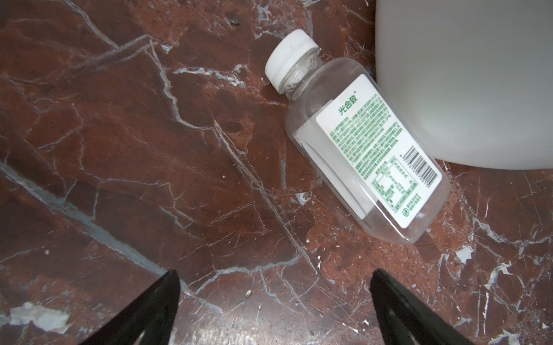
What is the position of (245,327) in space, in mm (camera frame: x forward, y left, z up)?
(141, 22, -106)

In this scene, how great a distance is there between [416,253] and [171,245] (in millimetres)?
208

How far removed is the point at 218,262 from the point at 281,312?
6.0 centimetres

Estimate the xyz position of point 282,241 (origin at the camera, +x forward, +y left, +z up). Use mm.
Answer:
(154, -6, -52)

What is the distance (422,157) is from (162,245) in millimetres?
194

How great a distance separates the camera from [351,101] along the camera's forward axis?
131 mm

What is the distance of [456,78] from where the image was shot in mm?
116

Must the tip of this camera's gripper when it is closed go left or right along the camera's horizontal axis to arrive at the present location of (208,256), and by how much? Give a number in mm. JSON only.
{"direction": "left", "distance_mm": 48}

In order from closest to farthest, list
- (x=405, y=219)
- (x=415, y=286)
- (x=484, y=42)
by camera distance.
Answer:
(x=484, y=42) → (x=405, y=219) → (x=415, y=286)

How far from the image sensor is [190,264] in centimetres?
13.9

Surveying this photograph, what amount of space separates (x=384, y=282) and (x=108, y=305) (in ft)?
0.54

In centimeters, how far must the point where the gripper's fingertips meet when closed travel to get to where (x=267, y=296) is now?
6.5

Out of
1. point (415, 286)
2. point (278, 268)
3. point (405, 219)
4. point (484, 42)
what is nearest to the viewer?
point (484, 42)

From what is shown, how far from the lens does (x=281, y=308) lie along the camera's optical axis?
5.82 inches

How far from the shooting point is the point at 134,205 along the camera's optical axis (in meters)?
0.14

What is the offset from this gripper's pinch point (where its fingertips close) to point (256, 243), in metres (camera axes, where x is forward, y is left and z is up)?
(0.056, 0.014, -0.001)

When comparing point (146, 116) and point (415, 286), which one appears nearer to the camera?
point (146, 116)

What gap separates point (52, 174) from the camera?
0.421 ft

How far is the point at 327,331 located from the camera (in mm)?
153

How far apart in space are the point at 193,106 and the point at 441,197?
0.20 m

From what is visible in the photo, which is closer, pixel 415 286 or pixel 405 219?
pixel 405 219

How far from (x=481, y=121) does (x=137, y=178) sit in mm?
235

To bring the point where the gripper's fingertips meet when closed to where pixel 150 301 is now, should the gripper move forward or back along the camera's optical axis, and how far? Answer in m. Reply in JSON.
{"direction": "back", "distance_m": 0.020}

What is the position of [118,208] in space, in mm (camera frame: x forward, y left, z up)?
(134, 108, -24)

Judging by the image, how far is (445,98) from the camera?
0.13 meters

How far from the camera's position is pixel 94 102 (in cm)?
13.8

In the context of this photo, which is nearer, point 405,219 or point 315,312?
point 405,219
